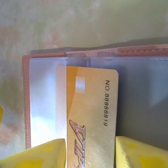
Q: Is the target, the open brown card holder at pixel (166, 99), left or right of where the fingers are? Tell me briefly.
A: Confirmed: right.
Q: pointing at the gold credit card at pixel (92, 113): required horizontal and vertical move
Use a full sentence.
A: Move 0.00 m to the right and 0.01 m up to align with the gold credit card at pixel (92, 113).
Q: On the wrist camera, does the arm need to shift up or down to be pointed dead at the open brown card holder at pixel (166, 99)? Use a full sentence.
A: Head up to aim at the open brown card holder at pixel (166, 99).
